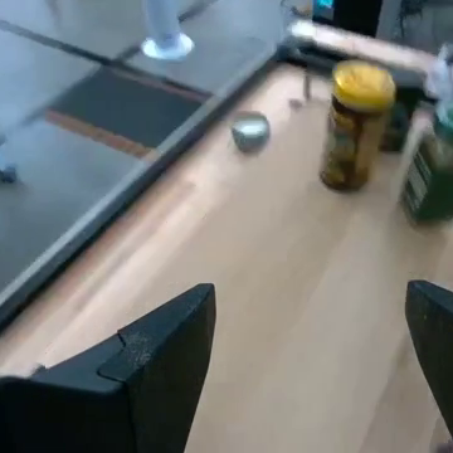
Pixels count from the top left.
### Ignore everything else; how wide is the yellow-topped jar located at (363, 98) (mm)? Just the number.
45

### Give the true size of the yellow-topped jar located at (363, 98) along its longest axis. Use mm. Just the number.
109

